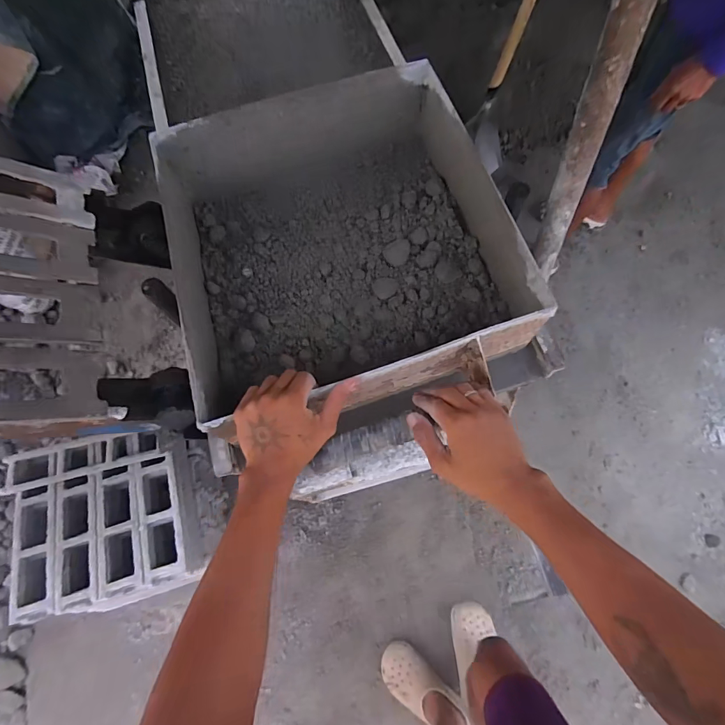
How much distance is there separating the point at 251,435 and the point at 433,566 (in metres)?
1.04

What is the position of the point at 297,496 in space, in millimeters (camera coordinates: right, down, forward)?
(-126, 259, 788)

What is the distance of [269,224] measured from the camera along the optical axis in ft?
2.38

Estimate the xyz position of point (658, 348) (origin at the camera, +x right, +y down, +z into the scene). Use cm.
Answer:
(110.7, -5.1, 153.2)

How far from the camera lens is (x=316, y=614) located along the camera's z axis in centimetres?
125.4

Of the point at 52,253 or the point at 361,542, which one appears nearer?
the point at 52,253

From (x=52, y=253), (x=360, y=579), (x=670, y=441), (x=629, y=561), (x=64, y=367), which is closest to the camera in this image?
(x=629, y=561)

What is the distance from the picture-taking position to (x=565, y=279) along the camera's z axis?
5.419 feet

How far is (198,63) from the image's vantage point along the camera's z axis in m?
0.93

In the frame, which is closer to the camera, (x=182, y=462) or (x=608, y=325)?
(x=182, y=462)

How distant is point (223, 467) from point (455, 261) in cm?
46.2

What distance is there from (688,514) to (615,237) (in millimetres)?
1094

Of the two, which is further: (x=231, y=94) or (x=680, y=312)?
(x=680, y=312)

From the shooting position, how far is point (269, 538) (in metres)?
0.39

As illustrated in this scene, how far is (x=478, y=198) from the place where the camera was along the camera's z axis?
61.8cm

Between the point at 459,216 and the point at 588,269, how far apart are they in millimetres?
1336

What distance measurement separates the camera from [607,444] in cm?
142.2

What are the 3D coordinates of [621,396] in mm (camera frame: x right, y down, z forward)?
(921, 119, 1458)

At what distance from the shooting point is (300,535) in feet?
4.33

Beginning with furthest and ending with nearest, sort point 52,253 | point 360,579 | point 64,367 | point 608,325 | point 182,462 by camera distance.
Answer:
point 608,325, point 360,579, point 182,462, point 52,253, point 64,367

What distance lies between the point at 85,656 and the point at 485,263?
175.3 cm

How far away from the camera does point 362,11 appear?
935 mm

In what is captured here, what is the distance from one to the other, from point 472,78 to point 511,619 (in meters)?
1.89
